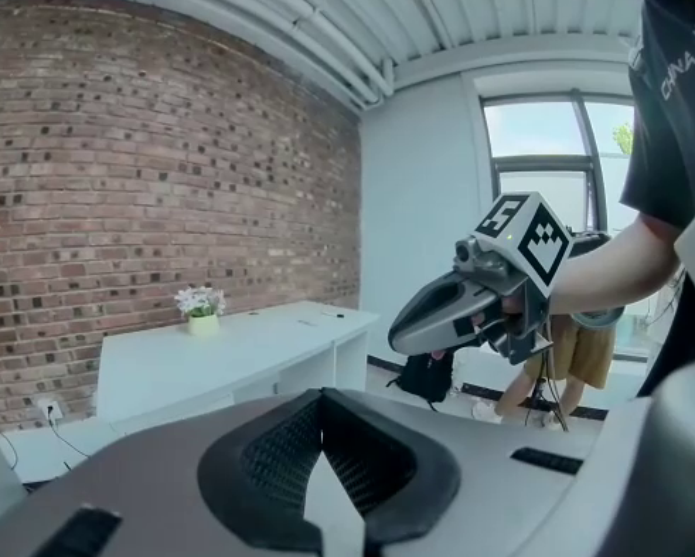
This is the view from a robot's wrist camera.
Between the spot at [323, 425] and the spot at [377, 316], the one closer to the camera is the spot at [323, 425].
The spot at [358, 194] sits two hundred ten centimetres from the camera.
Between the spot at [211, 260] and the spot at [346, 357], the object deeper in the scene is the spot at [346, 357].
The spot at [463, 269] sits twenty-two centimetres from the camera.
